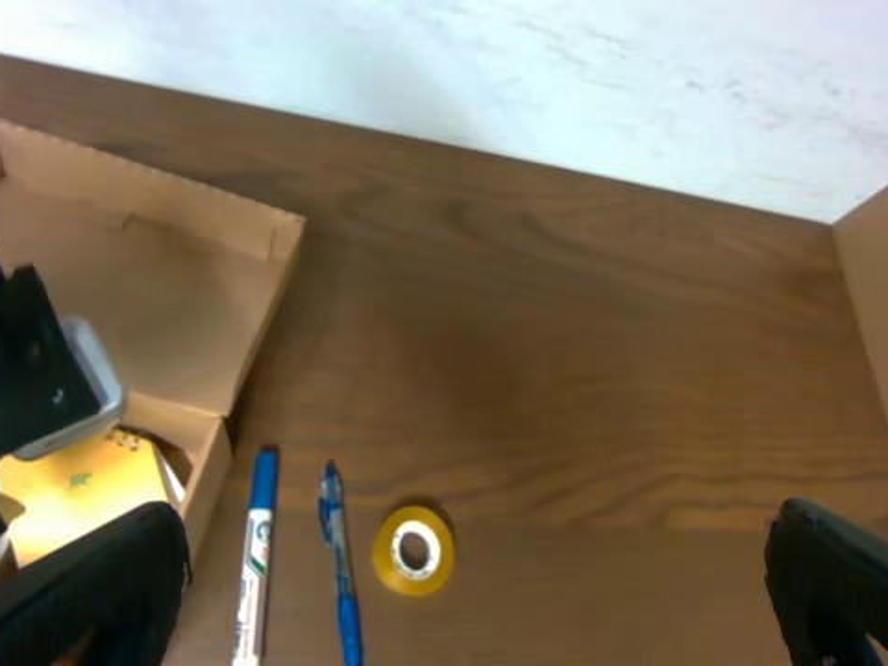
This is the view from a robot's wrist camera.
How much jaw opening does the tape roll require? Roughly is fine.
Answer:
5 centimetres
